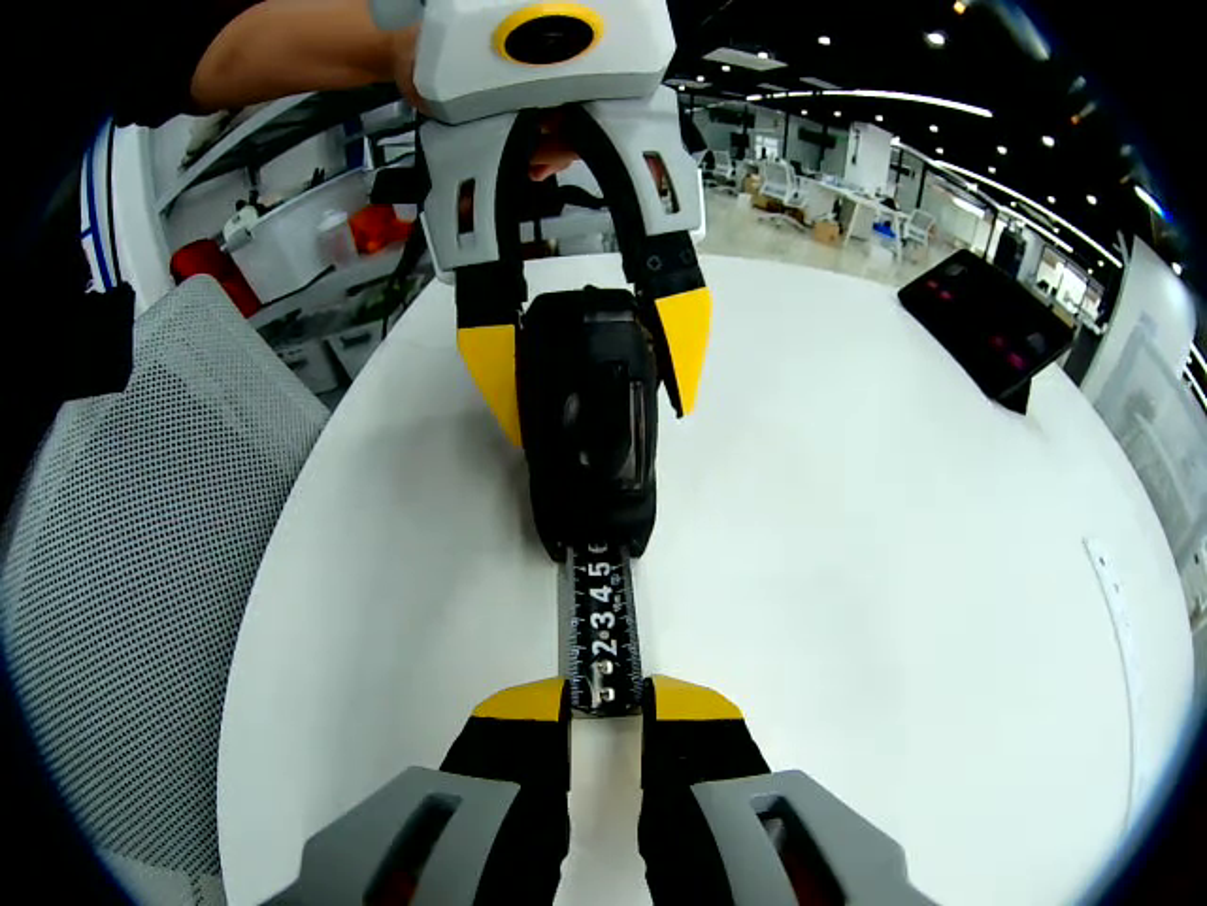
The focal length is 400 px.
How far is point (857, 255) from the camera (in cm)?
266.2
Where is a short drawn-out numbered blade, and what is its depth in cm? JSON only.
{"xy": [600, 655], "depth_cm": 12.1}
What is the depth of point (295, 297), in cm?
84.3
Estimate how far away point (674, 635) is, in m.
0.138
